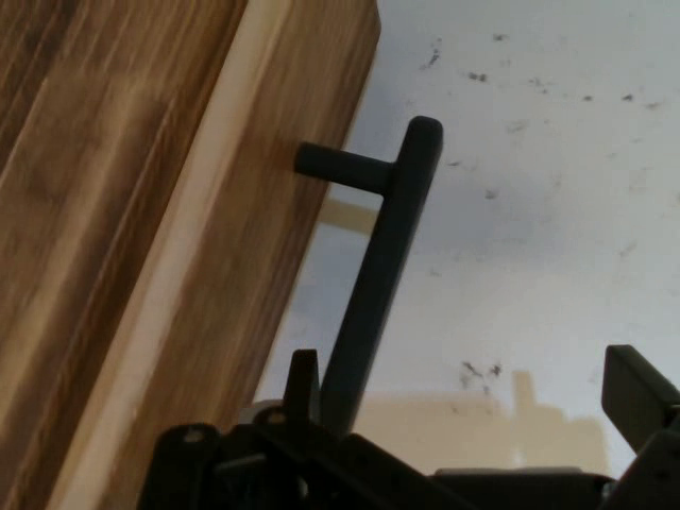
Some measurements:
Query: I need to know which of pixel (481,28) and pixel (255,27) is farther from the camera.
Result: Pixel (481,28)
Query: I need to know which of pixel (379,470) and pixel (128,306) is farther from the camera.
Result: Pixel (128,306)
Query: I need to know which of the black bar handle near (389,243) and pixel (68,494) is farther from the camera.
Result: The black bar handle near (389,243)
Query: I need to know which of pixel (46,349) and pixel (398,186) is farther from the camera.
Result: Pixel (398,186)
